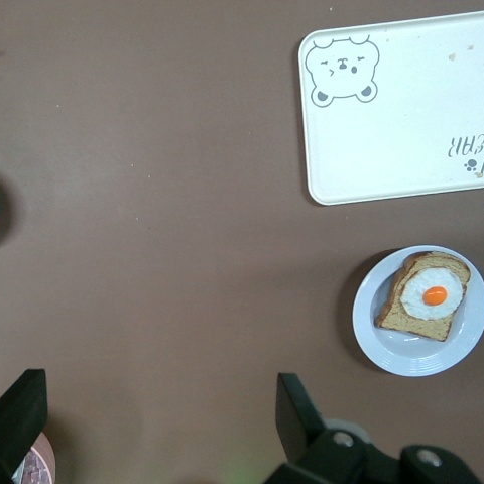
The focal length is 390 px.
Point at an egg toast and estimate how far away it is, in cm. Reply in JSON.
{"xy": [425, 322], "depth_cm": 62.7}
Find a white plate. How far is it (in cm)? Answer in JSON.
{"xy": [404, 353], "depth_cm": 64.7}
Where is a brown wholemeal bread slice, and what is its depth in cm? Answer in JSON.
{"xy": [393, 317], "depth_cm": 63.1}
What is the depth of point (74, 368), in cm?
67.8
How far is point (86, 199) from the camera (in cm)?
63.9
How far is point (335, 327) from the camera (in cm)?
66.6
